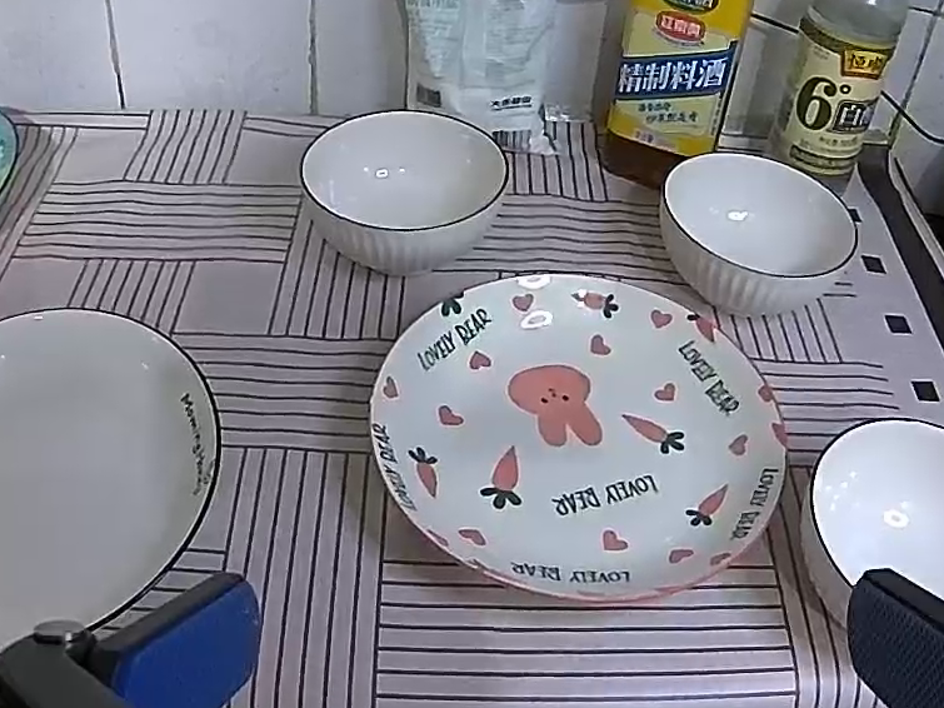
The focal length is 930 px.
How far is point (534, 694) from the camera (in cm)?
37.5
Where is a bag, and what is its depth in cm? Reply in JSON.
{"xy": [483, 36], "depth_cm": 56.8}
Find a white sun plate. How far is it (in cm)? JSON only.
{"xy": [29, 474], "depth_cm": 40.5}
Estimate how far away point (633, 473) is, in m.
0.449
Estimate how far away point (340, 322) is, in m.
0.507
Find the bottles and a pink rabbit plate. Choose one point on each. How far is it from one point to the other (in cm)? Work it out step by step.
Bottles: pixel (692, 16), depth ≈ 53.4 cm
Pink rabbit plate: pixel (577, 433), depth ≈ 46.2 cm
Offset across the image ≈ 25.8 cm
Depth offset = 53.4 - 46.2 = 7.2 cm
Distance = √(offset across the image² + depth offset²) = √(25.8² + 7.2²) = 26.8 cm
